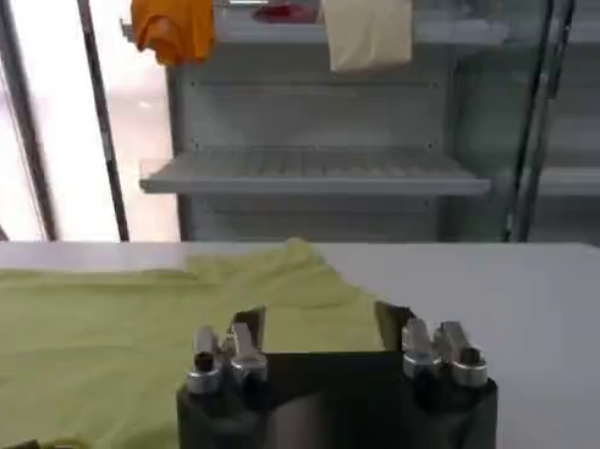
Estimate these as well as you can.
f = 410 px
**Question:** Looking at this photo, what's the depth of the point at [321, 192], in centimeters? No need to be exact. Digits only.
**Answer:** 103

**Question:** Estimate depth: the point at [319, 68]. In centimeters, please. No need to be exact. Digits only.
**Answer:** 128

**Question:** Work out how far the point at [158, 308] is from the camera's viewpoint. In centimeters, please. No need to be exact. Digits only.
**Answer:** 38

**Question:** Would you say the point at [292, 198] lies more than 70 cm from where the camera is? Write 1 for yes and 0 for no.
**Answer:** 1

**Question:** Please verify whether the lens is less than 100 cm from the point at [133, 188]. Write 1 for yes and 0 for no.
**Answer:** 0

